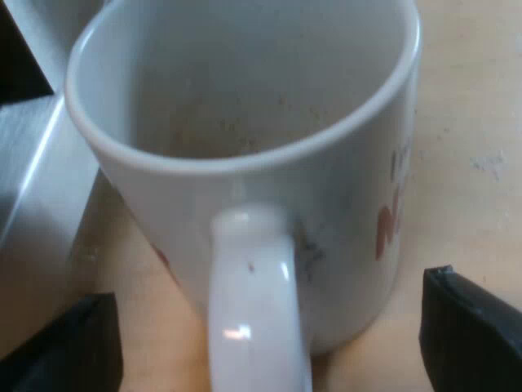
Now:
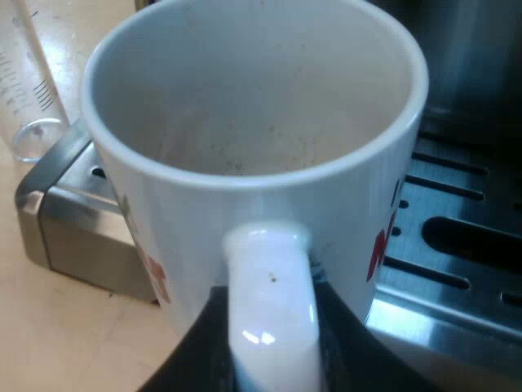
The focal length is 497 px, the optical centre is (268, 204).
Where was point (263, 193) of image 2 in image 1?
moved
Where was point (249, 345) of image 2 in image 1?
moved
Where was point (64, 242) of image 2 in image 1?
out of view
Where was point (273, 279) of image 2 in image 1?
moved
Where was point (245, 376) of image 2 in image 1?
moved
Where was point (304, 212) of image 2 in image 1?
moved
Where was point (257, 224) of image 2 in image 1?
moved
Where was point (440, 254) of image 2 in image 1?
out of view
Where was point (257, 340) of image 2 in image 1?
moved
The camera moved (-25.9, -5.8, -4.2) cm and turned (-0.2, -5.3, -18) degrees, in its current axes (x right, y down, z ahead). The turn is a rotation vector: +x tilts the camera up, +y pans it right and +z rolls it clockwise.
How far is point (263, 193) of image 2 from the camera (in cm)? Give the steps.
In image 1: it moved, so can't triangulate
Estimated depth ~ 9.9 cm
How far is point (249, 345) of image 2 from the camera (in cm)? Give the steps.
In image 1: it moved, so can't triangulate
Estimated depth ~ 8.6 cm
